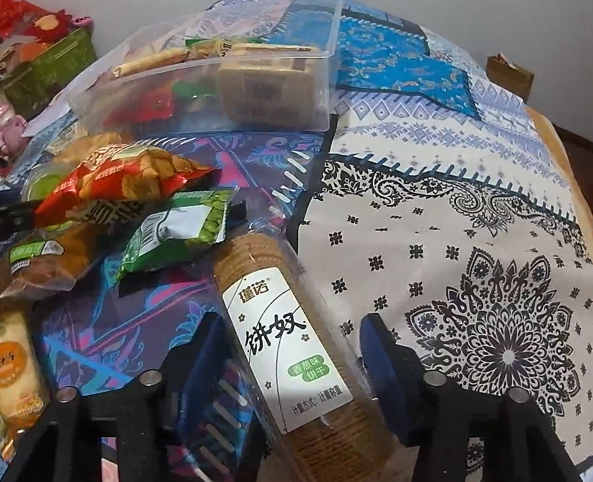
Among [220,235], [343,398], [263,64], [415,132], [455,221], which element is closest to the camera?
[343,398]

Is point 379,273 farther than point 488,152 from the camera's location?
No

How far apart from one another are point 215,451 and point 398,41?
0.498m

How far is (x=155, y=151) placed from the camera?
0.487ft

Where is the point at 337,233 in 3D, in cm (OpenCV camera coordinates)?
(1.9, -0.3, 14.1)

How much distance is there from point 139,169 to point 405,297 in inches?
5.15

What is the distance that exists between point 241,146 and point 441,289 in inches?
6.74

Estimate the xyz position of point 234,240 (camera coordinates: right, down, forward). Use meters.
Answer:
(-0.027, 0.000, 0.128)

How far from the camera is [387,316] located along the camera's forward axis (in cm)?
11.6

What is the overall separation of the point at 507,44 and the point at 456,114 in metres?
1.353

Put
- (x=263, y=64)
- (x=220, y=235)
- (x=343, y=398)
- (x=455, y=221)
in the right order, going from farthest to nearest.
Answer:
(x=263, y=64) → (x=455, y=221) → (x=220, y=235) → (x=343, y=398)

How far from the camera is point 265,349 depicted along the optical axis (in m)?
0.094

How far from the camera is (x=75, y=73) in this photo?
107.4cm

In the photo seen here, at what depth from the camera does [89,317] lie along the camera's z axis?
13.4cm

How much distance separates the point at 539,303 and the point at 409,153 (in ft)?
0.442

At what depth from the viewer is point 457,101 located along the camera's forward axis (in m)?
0.252

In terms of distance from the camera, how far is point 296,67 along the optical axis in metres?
0.177

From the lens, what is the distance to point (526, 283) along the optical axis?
0.367ft

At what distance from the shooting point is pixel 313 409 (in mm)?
78

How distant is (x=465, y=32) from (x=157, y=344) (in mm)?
1529

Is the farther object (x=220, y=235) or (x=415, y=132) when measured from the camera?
(x=415, y=132)

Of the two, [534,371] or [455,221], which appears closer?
[534,371]

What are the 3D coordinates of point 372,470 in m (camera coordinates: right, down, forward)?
(0.024, 0.071, 0.071)
